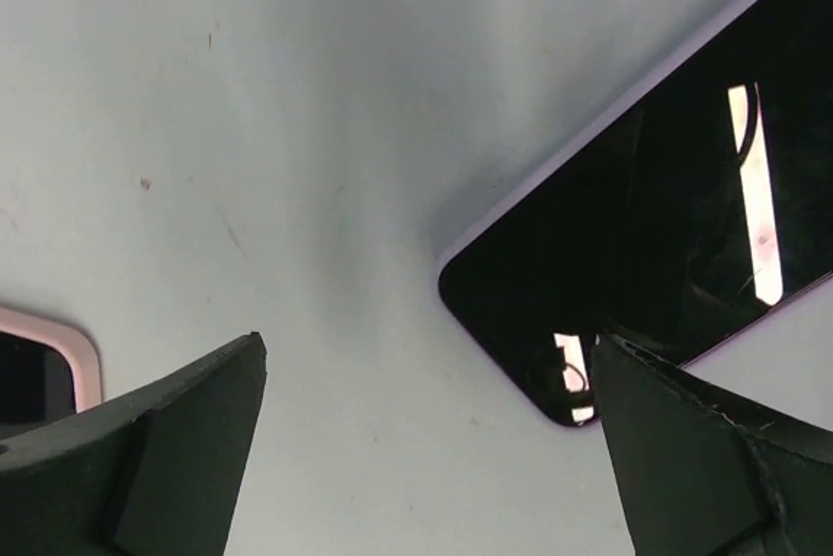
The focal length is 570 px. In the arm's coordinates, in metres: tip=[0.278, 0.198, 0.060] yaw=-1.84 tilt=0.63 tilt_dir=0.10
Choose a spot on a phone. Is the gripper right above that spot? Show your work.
Phone: at (731, 182)
Going straight down, the gripper lands at: (455, 308)
Error right in the picture ≈ 0.075 m
Error up in the picture ≈ 0.041 m
Picture right, in the arm's axes = (cos(yaw), sin(yaw)) = (cos(-1.84), sin(-1.84)) = (-0.266, -0.964)
Picture up, in the arm's axes = (-sin(yaw), cos(yaw)) = (0.964, -0.266)
Move = error right * picture right + error up * picture up = 0.075 * (-0.266, -0.964) + 0.041 * (0.964, -0.266) = (0.020, -0.083) m
Target = tip + move = (0.278, 0.198) + (0.020, -0.083) = (0.298, 0.115) m
Length of the move = sqrt(0.020^2 + (-0.083)^2) = 0.085 m
Lined up (within 0.02 m)? 0.085 >= 0.02, so no
